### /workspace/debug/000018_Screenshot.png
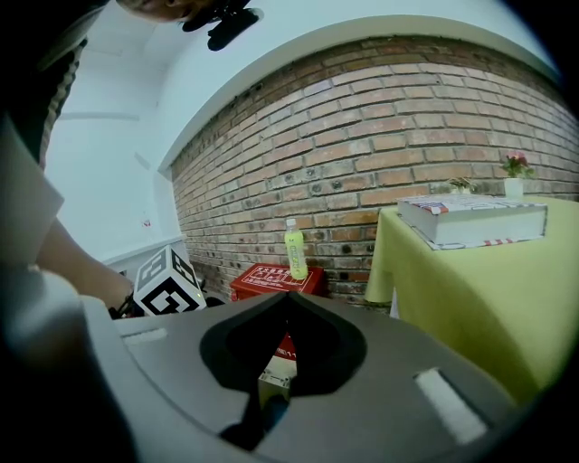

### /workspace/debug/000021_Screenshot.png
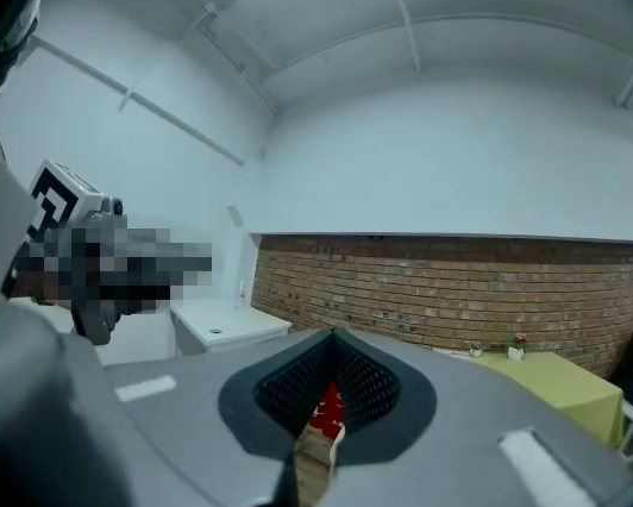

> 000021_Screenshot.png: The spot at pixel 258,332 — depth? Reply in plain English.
The spot at pixel 258,332 is at a depth of 96.7 cm.
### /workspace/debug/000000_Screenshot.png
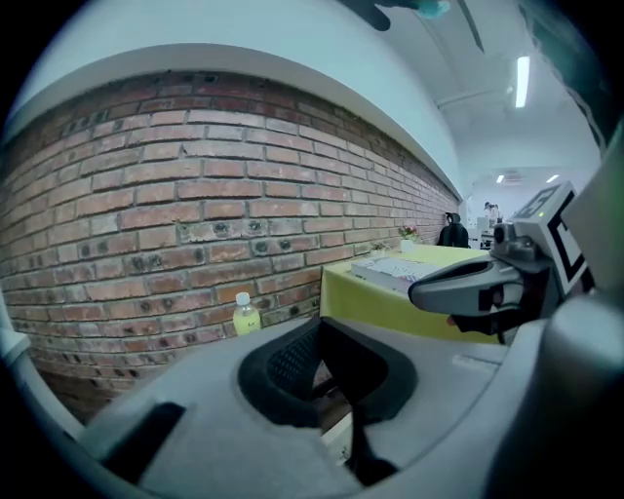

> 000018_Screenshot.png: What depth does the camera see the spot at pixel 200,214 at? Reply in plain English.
The z-distance from the camera to the spot at pixel 200,214 is 91.1 cm.
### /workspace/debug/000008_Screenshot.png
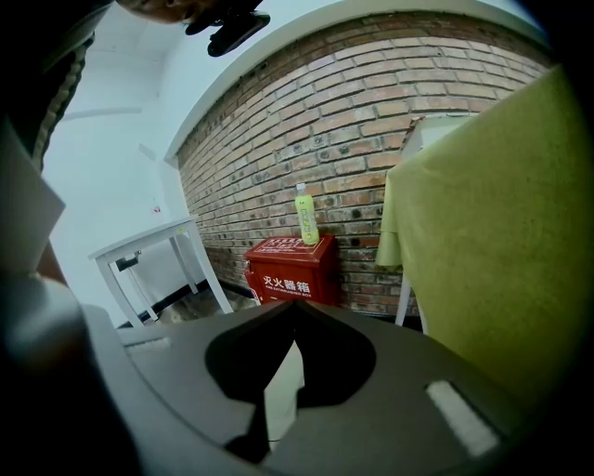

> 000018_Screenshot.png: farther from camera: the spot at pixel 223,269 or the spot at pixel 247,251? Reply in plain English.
As for the spot at pixel 223,269 and the spot at pixel 247,251, the farther away is the spot at pixel 223,269.
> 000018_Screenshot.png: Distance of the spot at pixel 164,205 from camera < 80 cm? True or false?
False.
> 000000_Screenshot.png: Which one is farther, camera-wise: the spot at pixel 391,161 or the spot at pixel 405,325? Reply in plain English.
Of the spot at pixel 391,161 and the spot at pixel 405,325, the one farther from the camera is the spot at pixel 391,161.
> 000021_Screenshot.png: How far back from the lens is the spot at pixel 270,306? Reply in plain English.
Measured from the camera, the spot at pixel 270,306 is 162.4 cm away.
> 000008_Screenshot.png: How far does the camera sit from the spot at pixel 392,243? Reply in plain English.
The camera is separated from the spot at pixel 392,243 by 42.4 cm.
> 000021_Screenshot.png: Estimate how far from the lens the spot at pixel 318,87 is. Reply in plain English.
The spot at pixel 318,87 has a depth from the camera of 157.3 cm.
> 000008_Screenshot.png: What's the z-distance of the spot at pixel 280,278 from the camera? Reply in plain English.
The spot at pixel 280,278 lies at roughly 52.5 cm from the camera.
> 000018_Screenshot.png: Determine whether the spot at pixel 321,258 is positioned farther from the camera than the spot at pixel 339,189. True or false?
True.
